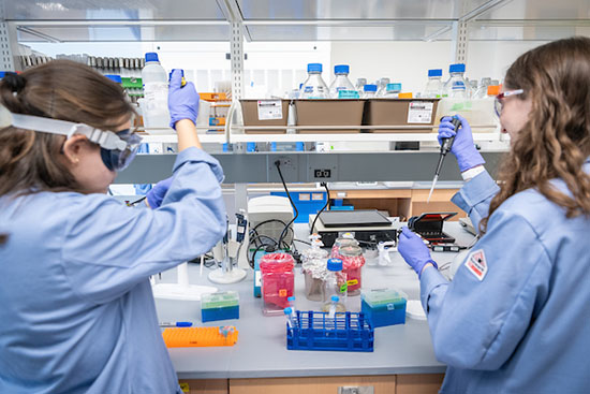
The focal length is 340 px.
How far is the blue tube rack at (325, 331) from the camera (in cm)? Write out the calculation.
Edges: (286, 330), (374, 332)
True size ≈ 24.9 cm
Size in pixels = √((374 - 286)² + (332 - 330)²) = 88 px
Depth = focal length · true size / size in pixels = 340 · 24.9 / 88 = 96.2 cm
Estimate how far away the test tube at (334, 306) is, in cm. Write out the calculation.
Edges: (335, 295), (332, 317)
True size ≈ 7.1 cm
Size in pixels = √((335 - 332)² + (317 - 295)²) = 22 px
Depth = focal length · true size / size in pixels = 340 · 7.1 / 22 = 109.7 cm
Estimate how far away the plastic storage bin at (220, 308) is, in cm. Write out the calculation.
Edges: (201, 306), (239, 306)
True size ≈ 12.6 cm
Size in pixels = 239 - 201 = 38 px
Depth = focal length · true size / size in pixels = 340 · 12.6 / 38 = 112.7 cm
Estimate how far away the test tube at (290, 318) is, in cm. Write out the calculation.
Edges: (288, 306), (292, 327)
True size ≈ 6.3 cm
Size in pixels = √((292 - 288)² + (327 - 306)²) = 21 px
Depth = focal length · true size / size in pixels = 340 · 6.3 / 21 = 102.0 cm
